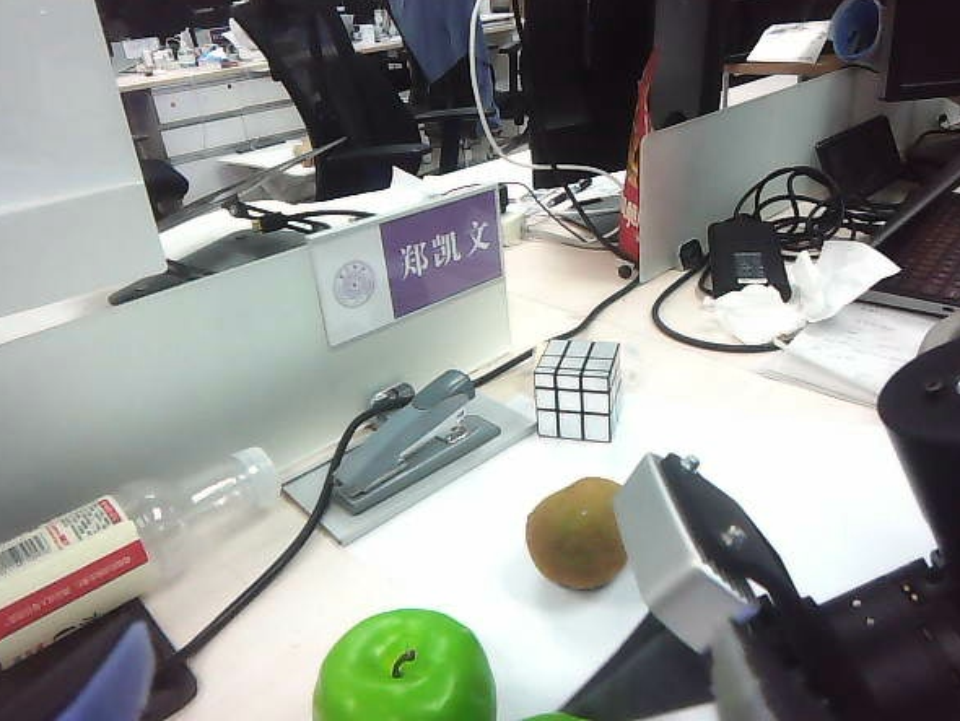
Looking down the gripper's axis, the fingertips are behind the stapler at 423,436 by 36.3 cm.
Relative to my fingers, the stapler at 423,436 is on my left.
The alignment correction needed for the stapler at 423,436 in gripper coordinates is 4.7 cm to the left and 24.4 cm down.
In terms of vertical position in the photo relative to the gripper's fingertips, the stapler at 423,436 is further up.
